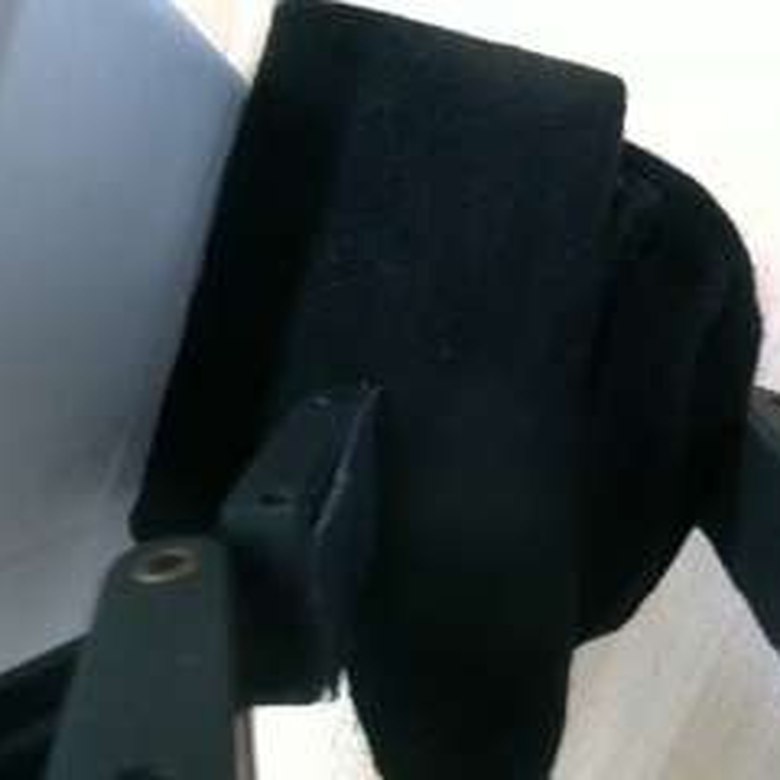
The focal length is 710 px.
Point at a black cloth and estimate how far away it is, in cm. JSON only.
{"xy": [466, 258], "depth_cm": 9.4}
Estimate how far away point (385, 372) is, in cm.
9.7
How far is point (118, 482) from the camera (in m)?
0.101
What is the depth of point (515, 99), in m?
0.092
